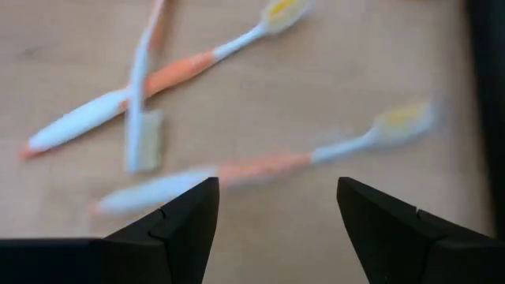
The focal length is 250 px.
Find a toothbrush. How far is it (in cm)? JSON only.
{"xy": [402, 123], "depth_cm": 13.7}
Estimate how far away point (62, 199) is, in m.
0.13
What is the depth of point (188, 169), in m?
0.14
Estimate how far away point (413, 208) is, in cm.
7.2
